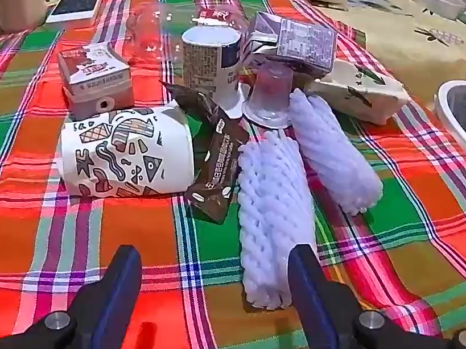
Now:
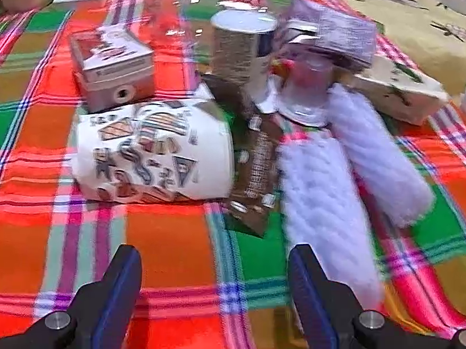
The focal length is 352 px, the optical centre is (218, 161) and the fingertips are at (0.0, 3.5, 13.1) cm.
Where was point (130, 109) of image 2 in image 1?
[106, 116]
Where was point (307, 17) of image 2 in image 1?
[268, 29]
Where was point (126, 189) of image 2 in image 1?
[103, 185]
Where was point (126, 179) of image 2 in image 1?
[102, 176]
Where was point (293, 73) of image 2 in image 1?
[259, 80]
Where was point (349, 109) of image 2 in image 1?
[305, 111]
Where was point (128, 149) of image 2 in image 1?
[104, 150]
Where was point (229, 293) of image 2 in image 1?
[188, 271]
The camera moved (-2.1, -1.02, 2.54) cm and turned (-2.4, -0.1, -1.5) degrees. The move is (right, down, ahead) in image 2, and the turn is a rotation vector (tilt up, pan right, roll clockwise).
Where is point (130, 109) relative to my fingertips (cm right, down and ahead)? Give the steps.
In image 1: (106, 116)
Lens distortion: too large to triangulate
Depth by eye ≈ 18.0 cm
Right of the camera ≈ -4.7 cm
Down from the camera ≈ -2.7 cm
From the fingertips = (right, down, depth) − fingertips = (-4.7, -2.7, 18.0) − (0.0, 3.5, 13.1) = (-4.7, -6.2, 4.9) cm
If I closed now, would that point be between the fingertips? no
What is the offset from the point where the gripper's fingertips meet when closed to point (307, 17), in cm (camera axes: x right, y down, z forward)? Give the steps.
In image 1: (268, 29)
Lens distortion: too large to triangulate
Depth by eye ≈ 22.6 cm
Right of the camera ≈ 6.3 cm
Down from the camera ≈ -10.1 cm
From the fingertips = (right, down, depth) − fingertips = (6.3, -10.1, 22.6) − (0.0, 3.5, 13.1) = (6.3, -13.6, 9.5) cm
If I closed now, would that point be between the fingertips? no
